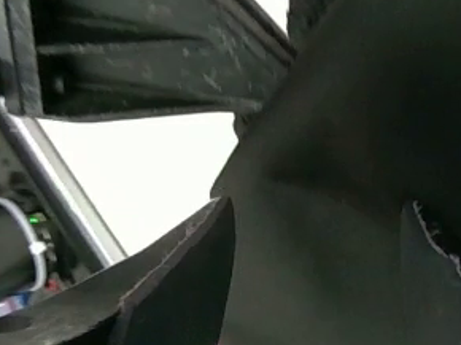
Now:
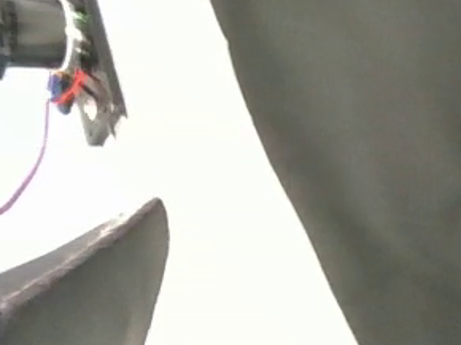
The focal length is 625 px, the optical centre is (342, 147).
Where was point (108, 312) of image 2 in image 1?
on the gripper
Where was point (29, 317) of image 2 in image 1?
on the gripper
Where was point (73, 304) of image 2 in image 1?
on the gripper
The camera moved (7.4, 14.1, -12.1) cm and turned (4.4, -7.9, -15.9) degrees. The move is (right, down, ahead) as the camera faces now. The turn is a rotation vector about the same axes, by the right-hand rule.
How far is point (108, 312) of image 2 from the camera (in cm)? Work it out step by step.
Match in image 1: it moves with the camera, so can't triangulate
Depth ≈ 11.1 cm
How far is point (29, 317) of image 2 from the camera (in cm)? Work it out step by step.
Match in image 1: it moves with the camera, so can't triangulate
Depth ≈ 8.3 cm
